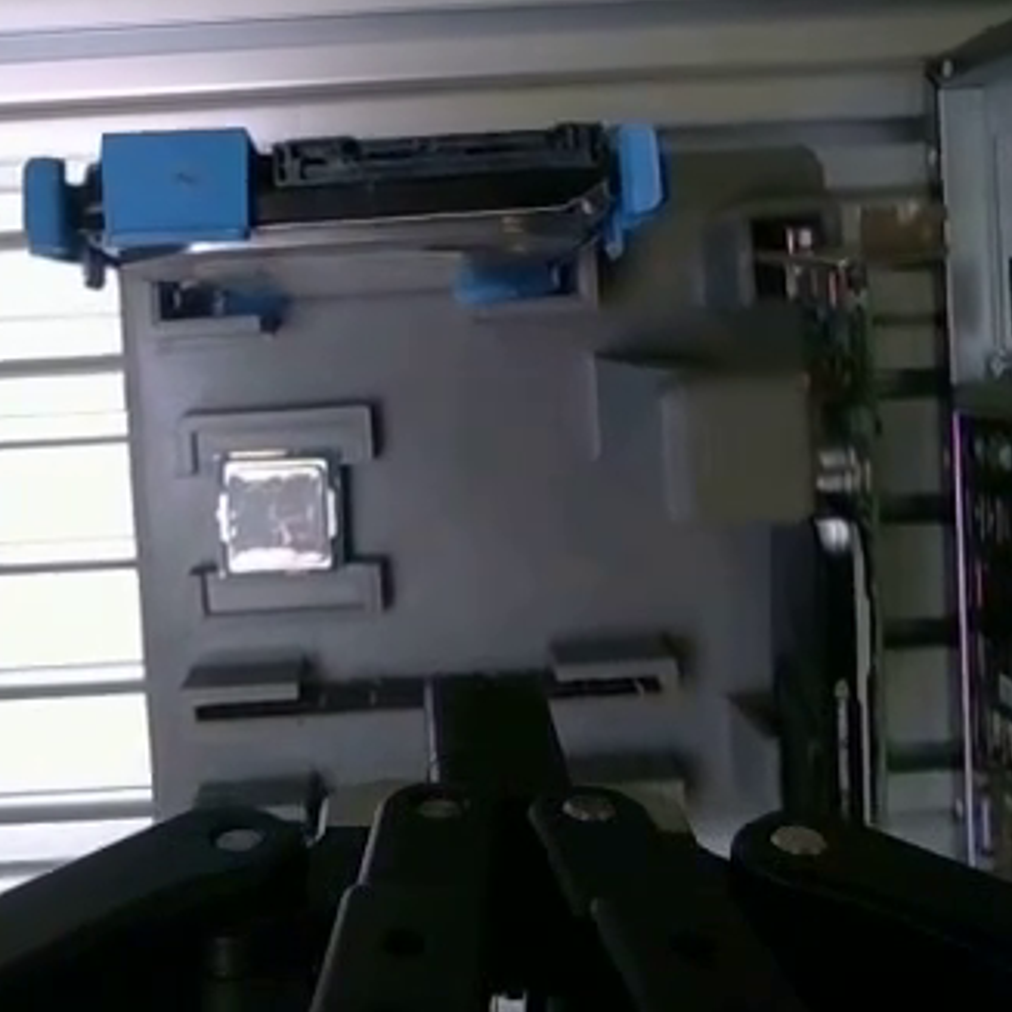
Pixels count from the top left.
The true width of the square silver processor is 4 cm.
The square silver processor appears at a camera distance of 36 cm.
